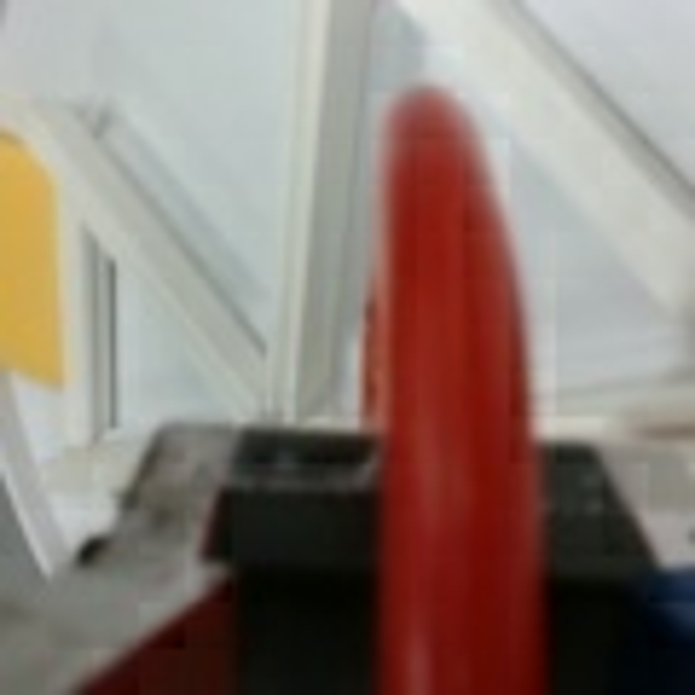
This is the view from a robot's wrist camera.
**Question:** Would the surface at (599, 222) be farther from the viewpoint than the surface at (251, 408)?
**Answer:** no

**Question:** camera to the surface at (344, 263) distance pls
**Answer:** 15.7 centimeters

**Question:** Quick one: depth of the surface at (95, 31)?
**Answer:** 19.0 centimeters

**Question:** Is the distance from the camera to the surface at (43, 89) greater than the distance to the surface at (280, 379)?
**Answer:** yes

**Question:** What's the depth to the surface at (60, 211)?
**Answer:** 19.9 centimeters

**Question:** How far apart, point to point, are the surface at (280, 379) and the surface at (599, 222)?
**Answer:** 6.5 centimeters

